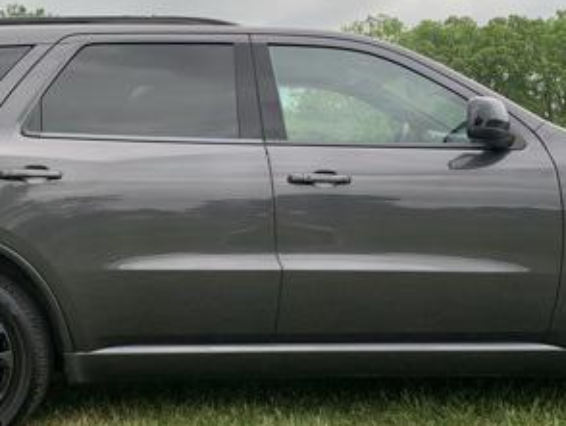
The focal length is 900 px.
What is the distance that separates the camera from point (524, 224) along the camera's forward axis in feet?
12.0

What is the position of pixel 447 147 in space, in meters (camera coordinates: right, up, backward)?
(0.68, 0.27, -3.73)

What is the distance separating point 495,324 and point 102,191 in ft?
5.53

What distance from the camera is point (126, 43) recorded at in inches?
153

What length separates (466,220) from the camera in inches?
143

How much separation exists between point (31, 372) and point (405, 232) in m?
1.62

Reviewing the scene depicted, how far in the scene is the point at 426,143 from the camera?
12.3 feet

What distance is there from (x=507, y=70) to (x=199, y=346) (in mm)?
73747

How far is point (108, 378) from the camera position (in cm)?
369

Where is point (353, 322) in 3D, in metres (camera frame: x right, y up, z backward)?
(0.29, -0.45, -3.64)

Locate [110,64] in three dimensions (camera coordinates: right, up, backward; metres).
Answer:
(-0.73, 0.63, -3.86)

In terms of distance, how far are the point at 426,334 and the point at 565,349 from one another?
0.58 metres

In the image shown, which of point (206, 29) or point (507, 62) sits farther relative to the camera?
point (507, 62)

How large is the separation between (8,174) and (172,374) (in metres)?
1.04

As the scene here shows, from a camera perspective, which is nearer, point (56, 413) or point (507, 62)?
point (56, 413)

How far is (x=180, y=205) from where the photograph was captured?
11.8 ft

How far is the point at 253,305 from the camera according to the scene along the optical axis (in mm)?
3616

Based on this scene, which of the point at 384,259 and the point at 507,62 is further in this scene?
the point at 507,62

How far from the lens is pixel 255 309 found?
11.9ft

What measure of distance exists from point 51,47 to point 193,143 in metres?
0.77

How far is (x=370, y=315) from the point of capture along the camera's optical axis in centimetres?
363
